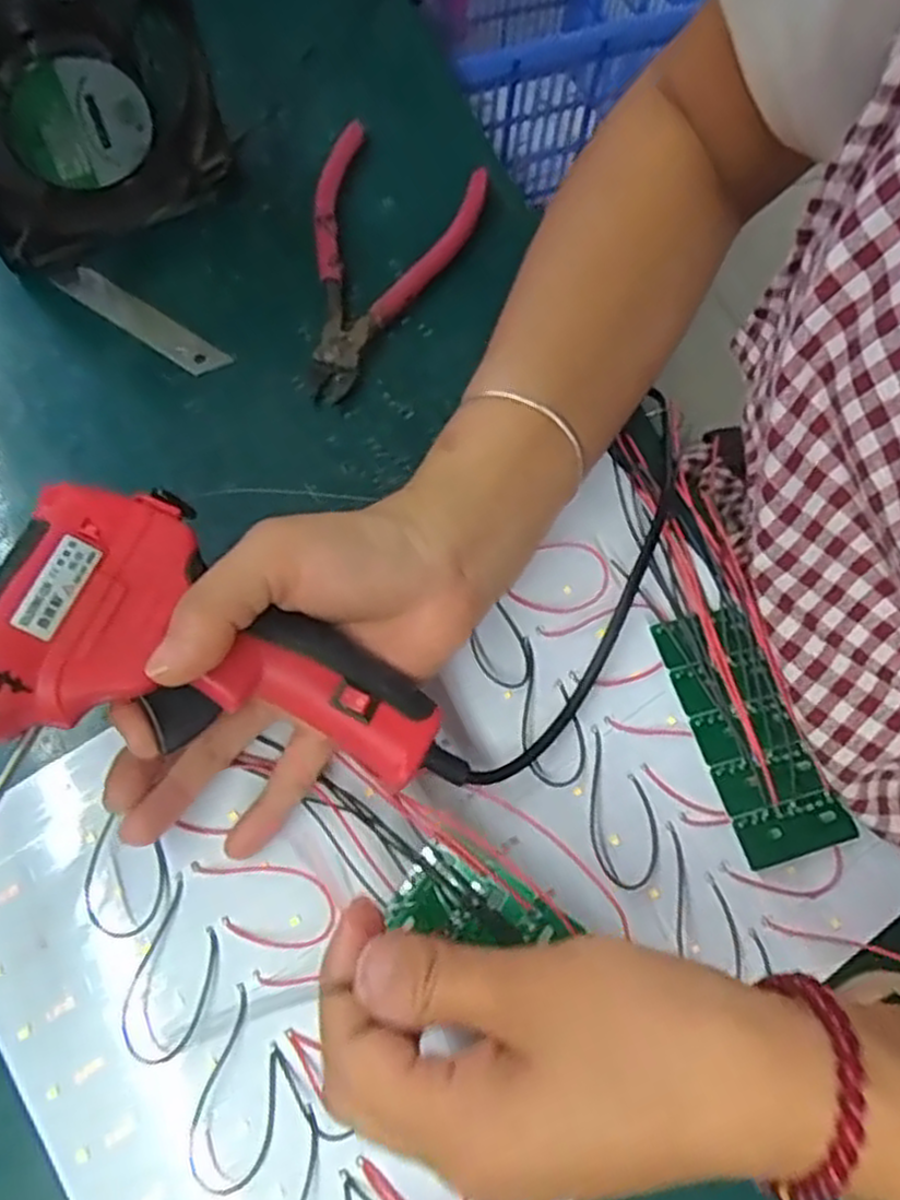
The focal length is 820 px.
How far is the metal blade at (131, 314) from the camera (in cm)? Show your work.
Opposite edges: (62, 272), (217, 370)
Actual size parallel to the image plane ≈ 9.0 cm
Size in pixels = √((217 − 62)² + (370 − 272)²) = 183 px
Depth = focal length × actual size / size in pixels = 820 × 9.0 / 183 = 40.3 cm
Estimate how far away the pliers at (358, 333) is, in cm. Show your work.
Opposite edges: (486, 169), (315, 400)
Actual size parallel to the image plane ≈ 14.1 cm
Size in pixels = √((486 − 315)² + (400 − 169)²) = 287 px
Depth = focal length × actual size / size in pixels = 820 × 14.1 / 287 = 40.3 cm
